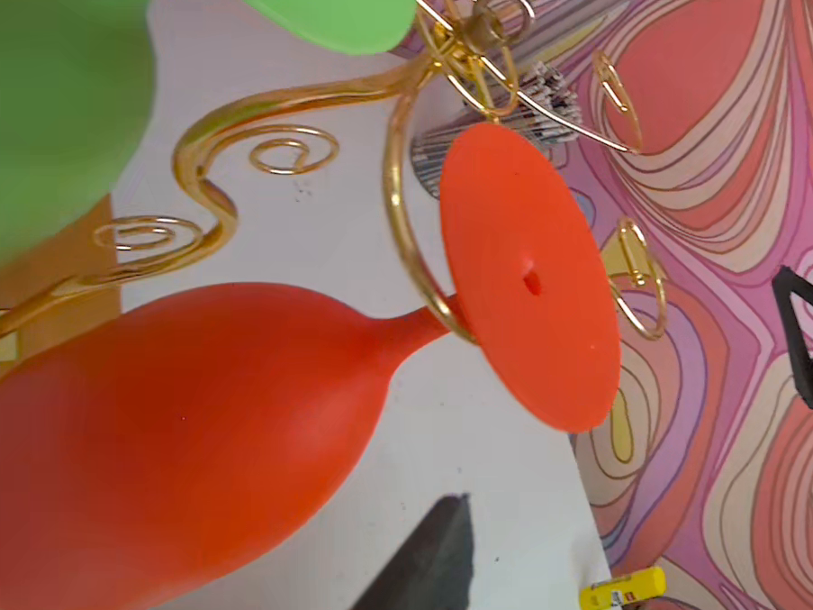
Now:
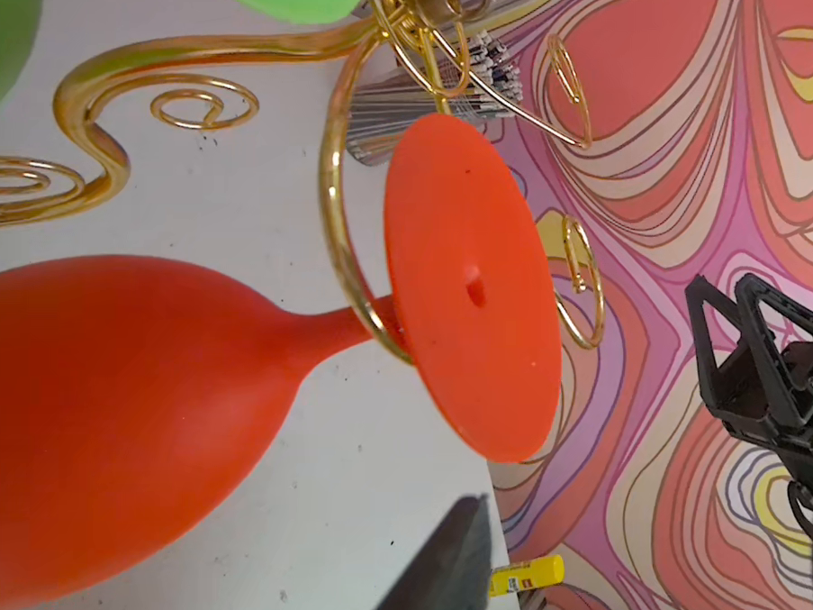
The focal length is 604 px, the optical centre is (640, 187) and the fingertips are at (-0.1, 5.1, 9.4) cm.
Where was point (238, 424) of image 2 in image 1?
[340, 423]
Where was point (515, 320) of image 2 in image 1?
[571, 306]
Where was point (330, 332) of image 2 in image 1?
[410, 331]
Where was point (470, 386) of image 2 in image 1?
[534, 369]
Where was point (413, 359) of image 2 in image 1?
[481, 345]
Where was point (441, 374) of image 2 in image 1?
[507, 359]
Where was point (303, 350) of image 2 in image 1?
[389, 350]
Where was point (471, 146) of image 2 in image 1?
[518, 151]
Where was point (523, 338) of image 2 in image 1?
[581, 323]
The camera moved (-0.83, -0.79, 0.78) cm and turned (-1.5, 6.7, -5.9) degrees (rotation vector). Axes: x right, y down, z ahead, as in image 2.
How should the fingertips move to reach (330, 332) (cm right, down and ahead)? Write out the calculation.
Match in image 1: (410, 331)
Lens distortion: small
With the camera's turn undone = (410, 331) rotated by (1.5, -6.7, 5.9) degrees = (313, 293)
Parallax in y = 293 - 332 = -39 px
Pixels from centre = 293 - 187 = 106 px
Depth = (focal length × move down - pixels from centre × move ahead) / parallax = (604 × (-0.79) - 106 × 0.78) / (-39) = (-477.16 - 82.68) / (-39) = -559.84 / (-39) = 14.4 cm
Right of the camera ≈ -7.4 cm
Down from the camera ≈ 3.2 cm
From the fingertips = (right, down, depth) - fingertips = (-7.4, 3.2, 14.4) - (-0.1, 5.1, 9.4) = (-7.3, -1.9, 5.0) cm
Would the fingertips close on that exact spot? no
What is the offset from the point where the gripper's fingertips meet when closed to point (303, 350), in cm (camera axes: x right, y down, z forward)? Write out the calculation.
Match in image 1: (389, 350)
Lens distortion: small
With the camera's turn undone = (389, 350) rotated by (1.5, -6.7, 5.9) degrees = (288, 311)
Parallax in y = 311 - 350 = -39 px
Pixels from centre = 311 - 187 = 124 px
Depth = (focal length × move down - pixels from centre × move ahead) / parallax = (604 × (-0.79) - 124 × 0.78) / (-39) = (-477.16 - 96.72) / (-39) = -573.88 / (-39) = 14.7 cm
Right of the camera ≈ -8.2 cm
Down from the camera ≈ 3.7 cm
From the fingertips = (right, down, depth) - fingertips = (-8.2, 3.7, 14.7) - (-0.1, 5.1, 9.4) = (-8.1, -1.4, 5.3) cm
Would the fingertips close on that exact spot? no
